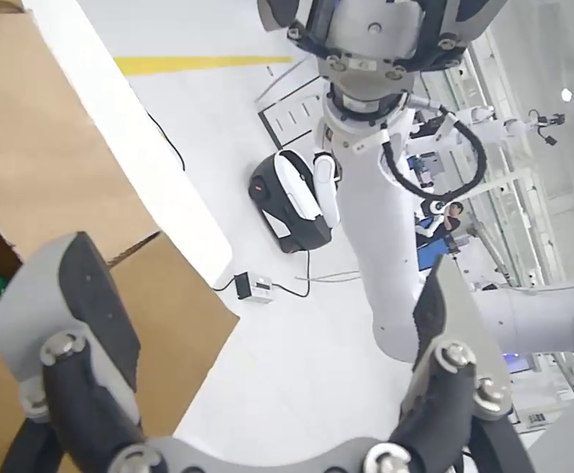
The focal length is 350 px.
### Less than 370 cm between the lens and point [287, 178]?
Yes.

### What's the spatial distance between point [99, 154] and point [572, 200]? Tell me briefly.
The distance from point [99, 154] to point [572, 200] is 7213 mm.

